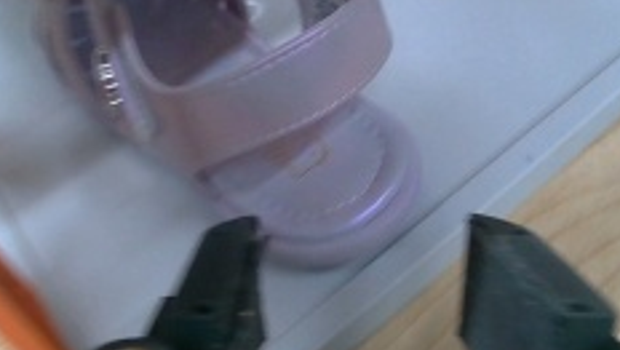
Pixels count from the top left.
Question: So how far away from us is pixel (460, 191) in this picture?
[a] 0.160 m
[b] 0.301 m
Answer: a

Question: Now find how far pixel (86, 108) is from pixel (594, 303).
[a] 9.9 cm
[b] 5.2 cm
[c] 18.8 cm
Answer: c

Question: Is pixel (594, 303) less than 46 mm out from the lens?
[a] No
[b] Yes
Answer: a

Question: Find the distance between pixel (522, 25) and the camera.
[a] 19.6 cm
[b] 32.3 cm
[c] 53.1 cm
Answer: a

